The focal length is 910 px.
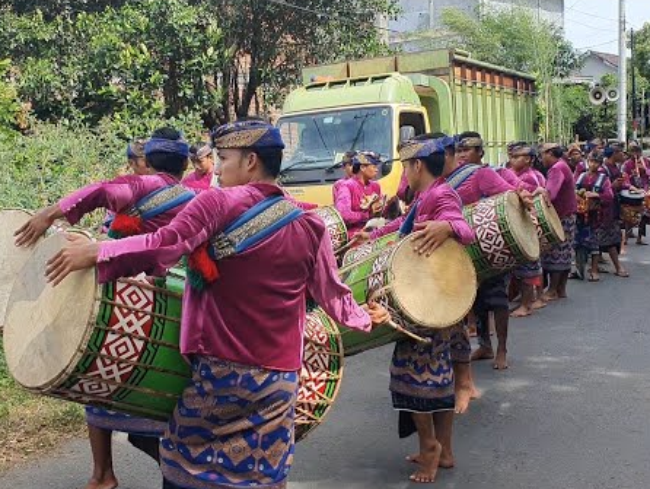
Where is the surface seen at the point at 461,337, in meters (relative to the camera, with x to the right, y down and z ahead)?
(0.93, 0.64, 6.21)

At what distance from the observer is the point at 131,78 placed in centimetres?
1620

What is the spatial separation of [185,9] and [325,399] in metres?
14.1

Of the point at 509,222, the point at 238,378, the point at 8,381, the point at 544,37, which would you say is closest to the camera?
the point at 238,378

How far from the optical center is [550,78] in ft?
111

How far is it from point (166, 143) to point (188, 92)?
13.5 m

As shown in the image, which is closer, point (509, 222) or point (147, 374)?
point (147, 374)

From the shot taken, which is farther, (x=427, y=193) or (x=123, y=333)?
(x=427, y=193)

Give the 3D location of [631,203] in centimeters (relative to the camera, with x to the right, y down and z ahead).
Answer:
(429, -57, 1281)

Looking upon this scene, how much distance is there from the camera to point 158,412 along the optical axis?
3.38 meters

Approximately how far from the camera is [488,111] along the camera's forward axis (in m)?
14.6

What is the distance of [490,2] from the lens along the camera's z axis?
37.0 m

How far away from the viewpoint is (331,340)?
13.1 feet

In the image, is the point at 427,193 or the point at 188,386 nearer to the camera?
the point at 188,386

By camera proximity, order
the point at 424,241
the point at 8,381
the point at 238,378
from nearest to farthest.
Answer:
the point at 238,378 < the point at 424,241 < the point at 8,381

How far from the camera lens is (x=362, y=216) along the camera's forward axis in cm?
827

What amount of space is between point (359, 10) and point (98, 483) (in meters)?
16.7

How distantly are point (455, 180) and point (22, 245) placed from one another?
10.3 feet

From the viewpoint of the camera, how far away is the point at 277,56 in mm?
19648

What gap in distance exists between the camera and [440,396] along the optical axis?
5088 mm

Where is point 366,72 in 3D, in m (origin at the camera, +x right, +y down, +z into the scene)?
(0.57, -2.37, 12.64)

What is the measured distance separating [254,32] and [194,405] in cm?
1668

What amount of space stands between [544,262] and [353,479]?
5.83 meters
